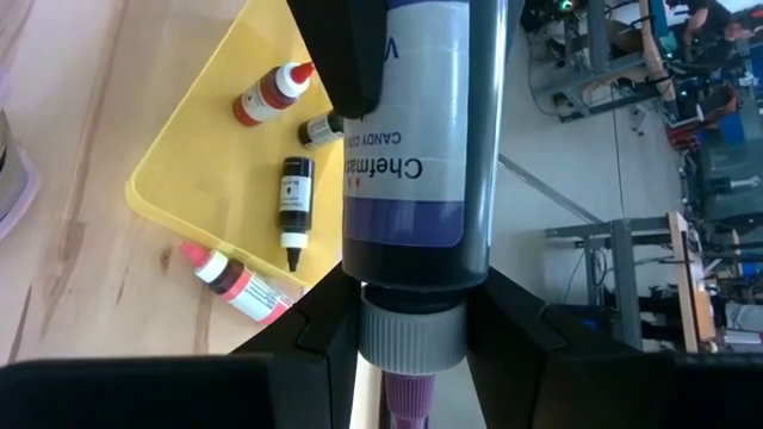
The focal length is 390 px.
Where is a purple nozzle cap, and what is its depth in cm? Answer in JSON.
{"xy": [409, 387], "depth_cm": 8.5}
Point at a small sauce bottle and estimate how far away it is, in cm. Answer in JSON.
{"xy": [277, 91], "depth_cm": 34.8}
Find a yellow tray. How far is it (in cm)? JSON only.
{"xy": [205, 180], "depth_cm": 37.3}
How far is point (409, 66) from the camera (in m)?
0.073
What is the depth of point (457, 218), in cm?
7.6
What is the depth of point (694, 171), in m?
5.248
